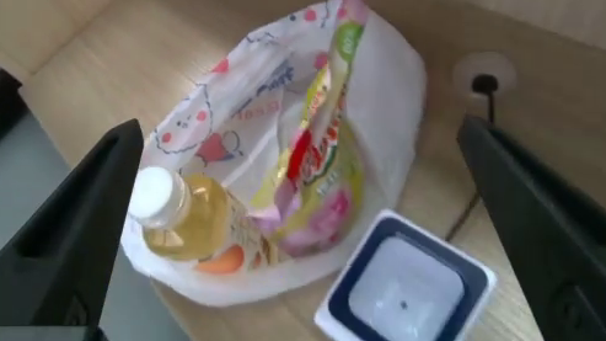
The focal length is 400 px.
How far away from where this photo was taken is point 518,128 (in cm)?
39.2

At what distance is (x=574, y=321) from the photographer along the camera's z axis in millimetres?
83

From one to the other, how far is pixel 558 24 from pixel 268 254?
1.163 ft

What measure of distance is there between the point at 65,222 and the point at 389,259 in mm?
293

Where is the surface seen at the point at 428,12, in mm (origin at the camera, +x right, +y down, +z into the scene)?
(146, -185, 477)

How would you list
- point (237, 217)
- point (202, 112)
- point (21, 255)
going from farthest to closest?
point (202, 112) > point (237, 217) > point (21, 255)

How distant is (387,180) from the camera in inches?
15.05

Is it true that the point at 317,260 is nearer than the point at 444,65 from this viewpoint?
Yes

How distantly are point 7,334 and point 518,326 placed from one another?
34.1 centimetres

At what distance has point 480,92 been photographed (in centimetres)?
41.8

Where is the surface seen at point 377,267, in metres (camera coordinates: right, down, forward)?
(0.061, 0.080, 0.343)

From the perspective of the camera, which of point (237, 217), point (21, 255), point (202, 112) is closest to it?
point (21, 255)

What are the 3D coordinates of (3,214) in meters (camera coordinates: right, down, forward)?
(-1.168, 0.175, 1.466)

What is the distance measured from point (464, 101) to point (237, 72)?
9.13 inches

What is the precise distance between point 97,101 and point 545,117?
1.787 ft

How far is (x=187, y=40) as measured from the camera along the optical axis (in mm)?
562

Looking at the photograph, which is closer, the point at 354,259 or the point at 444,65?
the point at 354,259

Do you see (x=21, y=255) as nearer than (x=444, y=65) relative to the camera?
Yes

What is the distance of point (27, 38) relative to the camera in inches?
23.48

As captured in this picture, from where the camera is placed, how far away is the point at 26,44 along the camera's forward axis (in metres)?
0.60

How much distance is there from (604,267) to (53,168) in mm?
1798

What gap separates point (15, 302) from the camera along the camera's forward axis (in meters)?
0.07

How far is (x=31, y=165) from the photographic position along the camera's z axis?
5.118ft
